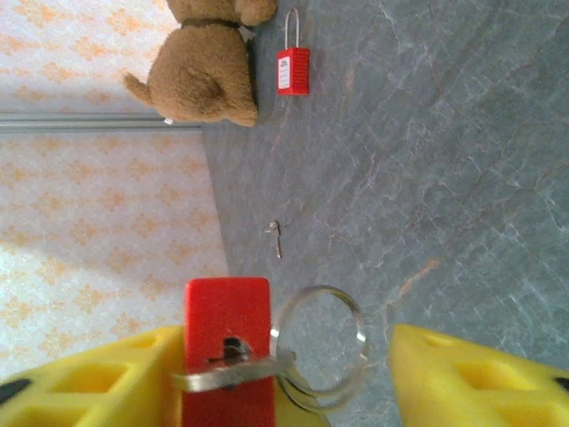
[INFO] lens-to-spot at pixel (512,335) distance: 0.20m
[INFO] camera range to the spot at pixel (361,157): 0.30m
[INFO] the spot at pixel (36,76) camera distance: 0.67m
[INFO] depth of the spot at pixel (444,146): 0.22m
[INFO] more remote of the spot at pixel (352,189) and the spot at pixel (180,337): The spot at pixel (352,189)
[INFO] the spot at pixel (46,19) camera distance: 0.56m
